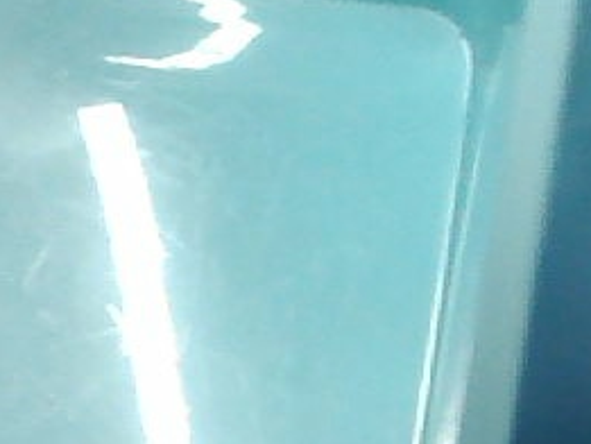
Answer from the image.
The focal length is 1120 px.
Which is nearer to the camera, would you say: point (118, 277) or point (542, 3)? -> point (542, 3)
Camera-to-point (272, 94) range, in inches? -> approx. 8.5 inches
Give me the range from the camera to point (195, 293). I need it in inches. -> approx. 7.7 inches
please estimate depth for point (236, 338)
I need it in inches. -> approx. 7.5 inches
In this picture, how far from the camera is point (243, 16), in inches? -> approx. 9.0 inches
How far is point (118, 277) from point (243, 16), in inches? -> approx. 2.5 inches
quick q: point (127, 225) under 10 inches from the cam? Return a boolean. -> true
